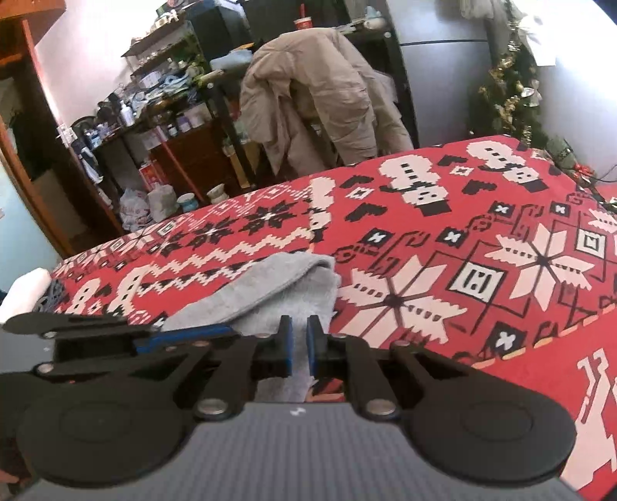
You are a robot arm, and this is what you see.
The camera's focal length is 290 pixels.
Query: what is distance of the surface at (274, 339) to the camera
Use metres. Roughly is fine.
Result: Approximately 0.10 m
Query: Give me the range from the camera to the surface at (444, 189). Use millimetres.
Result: Approximately 269 mm
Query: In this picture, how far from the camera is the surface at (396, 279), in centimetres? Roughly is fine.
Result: Approximately 21 cm
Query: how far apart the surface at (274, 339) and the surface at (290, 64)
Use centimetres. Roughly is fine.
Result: Approximately 95 cm
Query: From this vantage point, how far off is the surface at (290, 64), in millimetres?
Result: Approximately 790 mm
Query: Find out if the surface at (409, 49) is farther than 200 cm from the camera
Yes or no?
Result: No
